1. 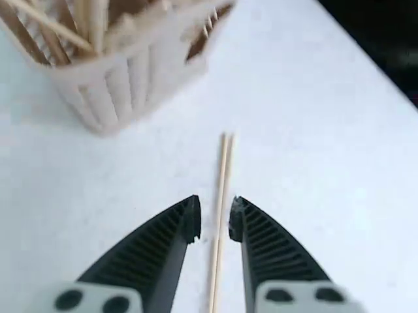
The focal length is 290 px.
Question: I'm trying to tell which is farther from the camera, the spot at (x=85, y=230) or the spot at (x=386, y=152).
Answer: the spot at (x=386, y=152)

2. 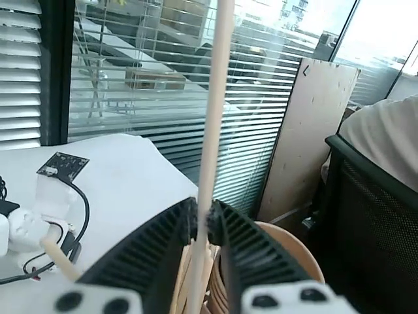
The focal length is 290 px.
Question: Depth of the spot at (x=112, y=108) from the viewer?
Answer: 0.716 m

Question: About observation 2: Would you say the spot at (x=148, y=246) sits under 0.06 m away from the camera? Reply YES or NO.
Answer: NO

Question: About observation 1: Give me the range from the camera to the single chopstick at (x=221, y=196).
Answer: 0.308 m

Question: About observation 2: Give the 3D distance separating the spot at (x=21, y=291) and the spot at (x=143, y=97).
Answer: 0.527 m

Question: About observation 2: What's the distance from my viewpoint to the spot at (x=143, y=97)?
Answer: 0.755 m

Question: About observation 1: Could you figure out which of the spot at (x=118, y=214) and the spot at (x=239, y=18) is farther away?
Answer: the spot at (x=239, y=18)

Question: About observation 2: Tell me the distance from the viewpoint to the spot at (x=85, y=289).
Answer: 0.076 m

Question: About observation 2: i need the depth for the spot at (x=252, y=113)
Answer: 1.083 m

